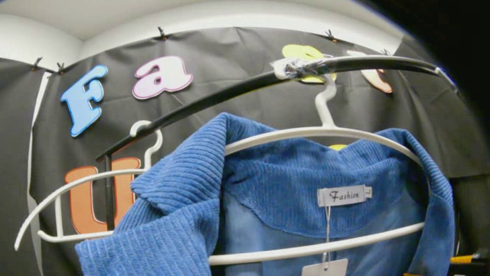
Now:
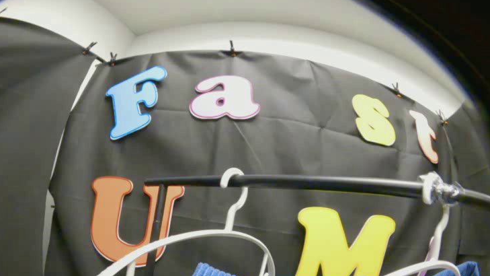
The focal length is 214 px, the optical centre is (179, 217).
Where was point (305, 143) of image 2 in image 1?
[243, 97]
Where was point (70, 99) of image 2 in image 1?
[31, 112]
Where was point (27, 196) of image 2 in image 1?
[12, 203]
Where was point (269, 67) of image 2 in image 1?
[198, 41]
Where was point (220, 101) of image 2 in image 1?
[157, 80]
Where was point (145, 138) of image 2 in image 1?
[100, 128]
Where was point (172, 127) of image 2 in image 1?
[120, 112]
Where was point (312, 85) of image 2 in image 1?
[239, 46]
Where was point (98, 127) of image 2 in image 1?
[59, 129]
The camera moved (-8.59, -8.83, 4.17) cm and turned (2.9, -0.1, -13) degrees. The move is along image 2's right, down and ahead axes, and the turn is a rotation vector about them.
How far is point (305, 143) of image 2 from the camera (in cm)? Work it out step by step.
Match in image 1: (243, 97)
Lens distortion: too large to triangulate
Depth by eye ≈ 51.4 cm
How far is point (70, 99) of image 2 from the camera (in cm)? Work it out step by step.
Match in image 1: (31, 112)
Lens distortion: too large to triangulate
Depth by eye ≈ 64.0 cm
